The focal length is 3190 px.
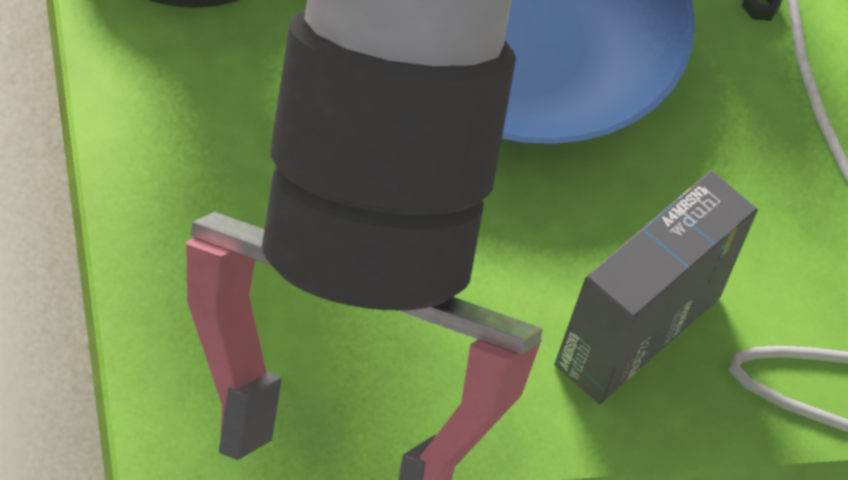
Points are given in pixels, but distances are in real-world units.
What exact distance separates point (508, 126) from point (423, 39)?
424 mm

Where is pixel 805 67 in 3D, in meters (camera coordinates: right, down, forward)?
(0.177, -0.080, 1.482)

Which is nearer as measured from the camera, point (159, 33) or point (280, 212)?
point (280, 212)

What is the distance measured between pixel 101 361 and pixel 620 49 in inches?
11.57

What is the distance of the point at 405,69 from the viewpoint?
1007 mm

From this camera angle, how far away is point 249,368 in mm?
1102

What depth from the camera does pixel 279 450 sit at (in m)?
1.330

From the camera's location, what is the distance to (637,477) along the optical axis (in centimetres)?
135.1

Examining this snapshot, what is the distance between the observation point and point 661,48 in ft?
4.782

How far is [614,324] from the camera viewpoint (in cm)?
132.2

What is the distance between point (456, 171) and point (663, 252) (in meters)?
0.318

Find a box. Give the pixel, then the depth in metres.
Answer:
[654,286], 1.319 metres

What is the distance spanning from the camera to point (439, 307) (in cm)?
105.2

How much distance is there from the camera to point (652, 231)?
4.378 ft

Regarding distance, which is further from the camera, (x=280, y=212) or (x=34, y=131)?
(x=34, y=131)

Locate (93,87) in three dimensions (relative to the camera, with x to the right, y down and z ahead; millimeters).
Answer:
(-147, -68, 1419)

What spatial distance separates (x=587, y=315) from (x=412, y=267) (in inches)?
12.13
